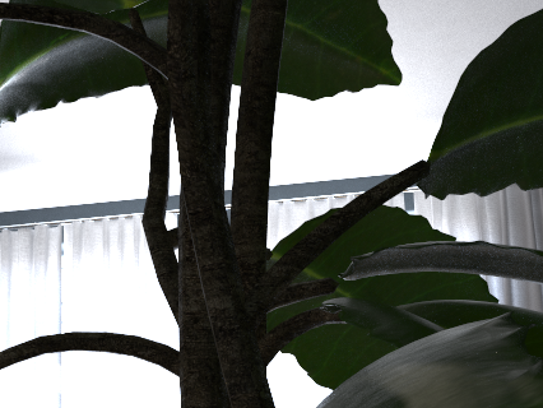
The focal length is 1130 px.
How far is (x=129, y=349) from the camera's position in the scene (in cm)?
40

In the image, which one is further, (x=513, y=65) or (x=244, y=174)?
(x=244, y=174)

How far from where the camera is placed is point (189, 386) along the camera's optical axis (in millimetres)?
386

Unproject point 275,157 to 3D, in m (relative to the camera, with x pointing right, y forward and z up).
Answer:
(0.03, 6.29, 0.25)

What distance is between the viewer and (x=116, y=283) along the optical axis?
6.39m

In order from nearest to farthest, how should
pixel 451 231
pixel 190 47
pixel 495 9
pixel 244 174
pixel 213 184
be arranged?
1. pixel 190 47
2. pixel 213 184
3. pixel 244 174
4. pixel 495 9
5. pixel 451 231

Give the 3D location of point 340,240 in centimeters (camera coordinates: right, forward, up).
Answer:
(4, 57, -2)

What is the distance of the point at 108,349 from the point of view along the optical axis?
15.8 inches

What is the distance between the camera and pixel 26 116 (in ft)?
18.7

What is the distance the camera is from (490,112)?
38 centimetres

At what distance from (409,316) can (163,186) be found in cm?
18

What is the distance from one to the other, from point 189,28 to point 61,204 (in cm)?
658

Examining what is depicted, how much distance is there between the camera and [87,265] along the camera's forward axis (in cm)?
641

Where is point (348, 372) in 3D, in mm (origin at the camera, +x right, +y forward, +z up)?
(44, 638, -96)

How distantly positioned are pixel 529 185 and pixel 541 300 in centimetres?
551

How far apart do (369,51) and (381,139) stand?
544 centimetres

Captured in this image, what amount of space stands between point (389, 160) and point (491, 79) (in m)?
6.02

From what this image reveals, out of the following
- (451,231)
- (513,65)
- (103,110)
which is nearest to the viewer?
(513,65)

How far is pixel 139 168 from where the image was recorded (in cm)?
641

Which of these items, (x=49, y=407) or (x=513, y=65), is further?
(x=49, y=407)

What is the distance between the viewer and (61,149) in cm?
613

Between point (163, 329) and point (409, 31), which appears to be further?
point (163, 329)
